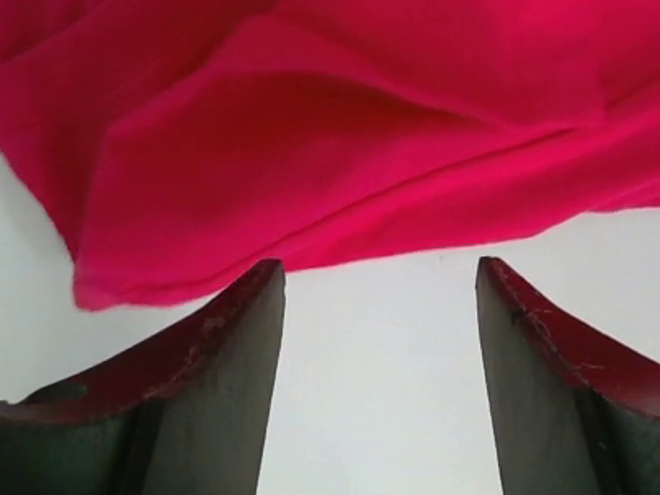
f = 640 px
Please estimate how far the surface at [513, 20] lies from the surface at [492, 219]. Roughly 65 mm
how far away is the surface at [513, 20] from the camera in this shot Roughly 174 mm
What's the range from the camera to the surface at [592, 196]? Roughly 203 mm
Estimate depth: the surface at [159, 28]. Roughly 176 mm
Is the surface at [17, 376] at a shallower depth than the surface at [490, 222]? Nope
